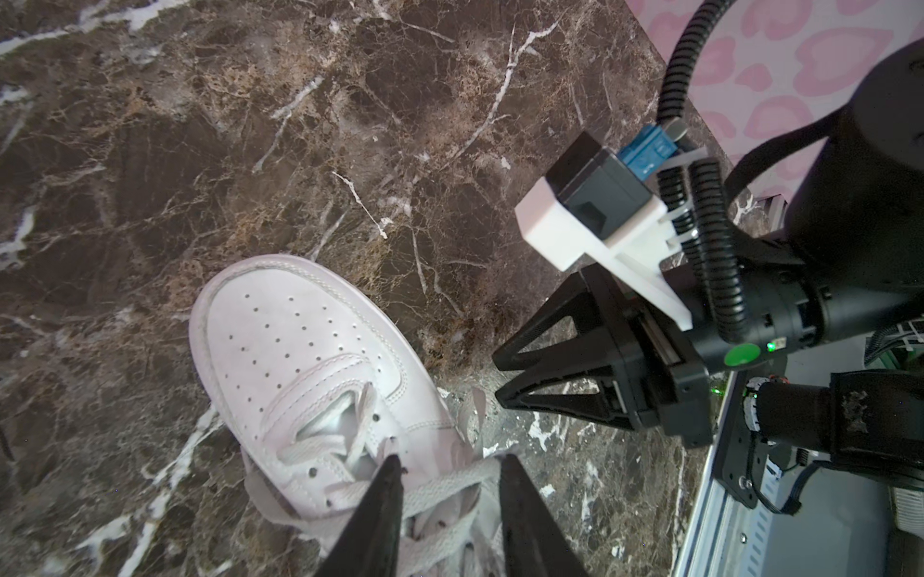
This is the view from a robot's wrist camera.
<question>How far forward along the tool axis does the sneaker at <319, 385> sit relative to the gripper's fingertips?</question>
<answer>4.9 centimeters</answer>
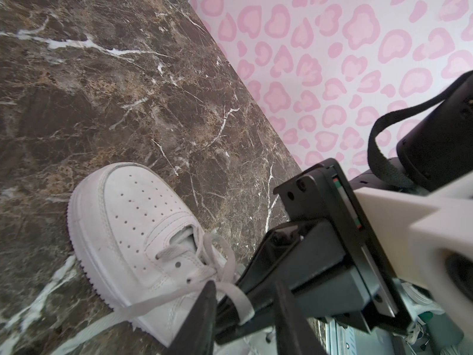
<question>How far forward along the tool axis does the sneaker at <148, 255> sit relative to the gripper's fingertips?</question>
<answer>4.2 centimeters</answer>
